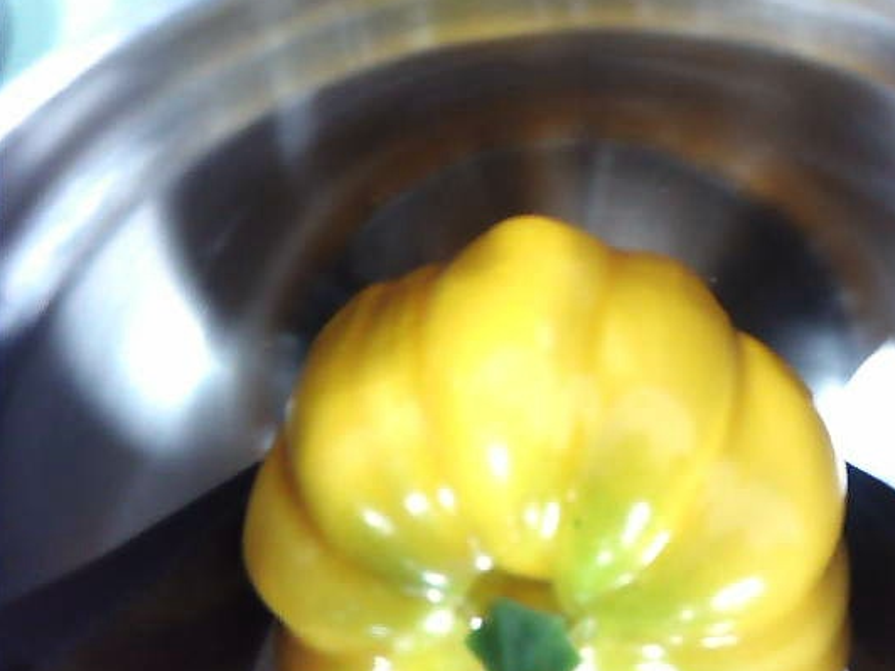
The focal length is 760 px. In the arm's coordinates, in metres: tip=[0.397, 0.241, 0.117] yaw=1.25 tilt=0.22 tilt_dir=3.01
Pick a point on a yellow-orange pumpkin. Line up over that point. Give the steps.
Yellow-orange pumpkin: at (535, 390)
Where the gripper would land: (553, 466)
Offset right in the picture ≈ -0.002 m
Offset up in the picture ≈ 0.027 m
Picture right, in the arm's axes = (cos(yaw), sin(yaw)) = (cos(1.25), sin(1.25)) = (0.315, 0.949)
Picture up, in the arm's axes = (-sin(yaw), cos(yaw)) = (-0.949, 0.315)
Move = offset right × picture right + offset up × picture up = -0.002 × (0.315, 0.949) + 0.027 × (-0.949, 0.315) = (-0.026, 0.007) m
Goal = tip + move = (0.397, 0.241) + (-0.026, 0.007) = (0.371, 0.248) m
Distance to move = √((-0.026)² + 0.007²) = 0.027 m
Lined up already (within 0.02 m)? 0.027 ≥ 0.02, so no
